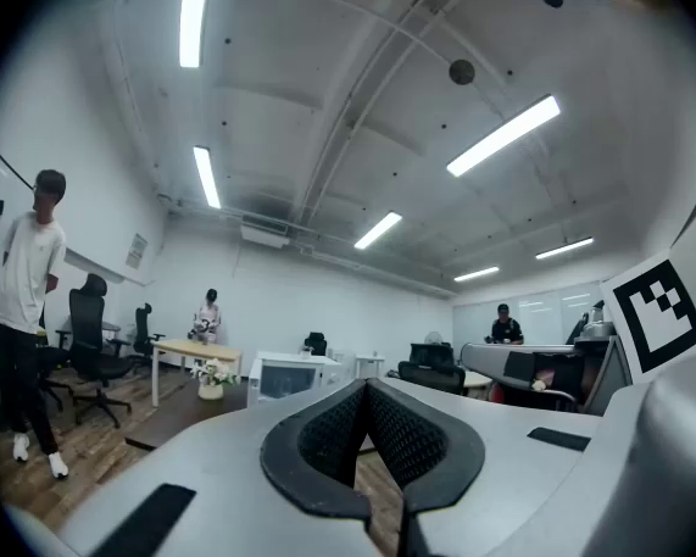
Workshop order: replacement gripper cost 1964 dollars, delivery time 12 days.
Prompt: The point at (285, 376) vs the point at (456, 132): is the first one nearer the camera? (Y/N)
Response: Y.

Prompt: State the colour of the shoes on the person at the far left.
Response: The shoes are white.

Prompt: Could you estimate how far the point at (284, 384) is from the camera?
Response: Roughly 3.0 ft.

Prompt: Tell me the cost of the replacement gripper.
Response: The replacement gripper cost 1964 dollars.

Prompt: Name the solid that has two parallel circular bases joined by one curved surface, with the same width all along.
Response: That solid is a cylinder.

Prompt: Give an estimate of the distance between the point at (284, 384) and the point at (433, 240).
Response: 15.9 ft

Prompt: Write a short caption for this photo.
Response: Wide-angle gripper view of an office

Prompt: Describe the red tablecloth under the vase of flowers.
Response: There is no red tablecloth under the vase; it stands on a bare, dark brown surface.

